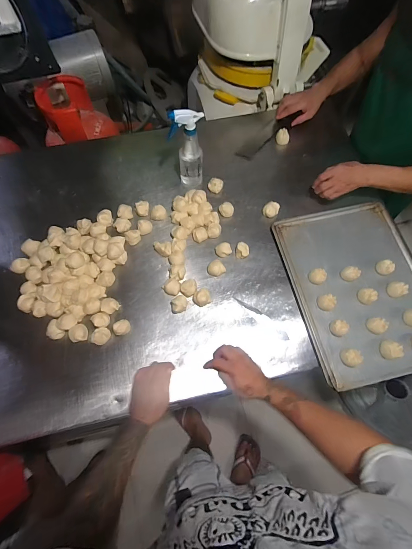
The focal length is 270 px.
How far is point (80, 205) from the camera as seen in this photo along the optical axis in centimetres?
81.7

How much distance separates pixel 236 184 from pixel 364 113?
438 millimetres

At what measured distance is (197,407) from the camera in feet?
4.587

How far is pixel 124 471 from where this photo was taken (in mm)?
468

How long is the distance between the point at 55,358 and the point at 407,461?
73.1 cm

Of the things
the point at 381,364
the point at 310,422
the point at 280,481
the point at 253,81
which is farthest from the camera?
the point at 253,81

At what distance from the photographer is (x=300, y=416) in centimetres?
51.6

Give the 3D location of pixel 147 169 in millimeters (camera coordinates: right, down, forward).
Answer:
(-190, -338, 871)

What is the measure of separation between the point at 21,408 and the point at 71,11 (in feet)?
5.472

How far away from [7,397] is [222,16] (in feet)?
4.005

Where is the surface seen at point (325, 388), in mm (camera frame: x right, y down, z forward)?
(284, 269, 639)

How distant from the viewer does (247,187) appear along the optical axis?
33.59 inches

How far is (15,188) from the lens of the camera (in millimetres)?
822

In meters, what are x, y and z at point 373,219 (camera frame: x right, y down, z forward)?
(0.488, -0.160, 0.786)

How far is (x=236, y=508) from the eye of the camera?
1.328ft

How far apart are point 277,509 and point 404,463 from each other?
0.182 meters

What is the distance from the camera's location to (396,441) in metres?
1.164

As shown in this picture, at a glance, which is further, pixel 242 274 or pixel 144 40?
pixel 144 40

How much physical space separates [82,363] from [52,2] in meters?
1.487

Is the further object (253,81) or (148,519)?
(148,519)

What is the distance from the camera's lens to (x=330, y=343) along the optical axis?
2.181 ft

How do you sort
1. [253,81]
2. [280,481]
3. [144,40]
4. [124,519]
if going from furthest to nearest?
[144,40], [124,519], [253,81], [280,481]
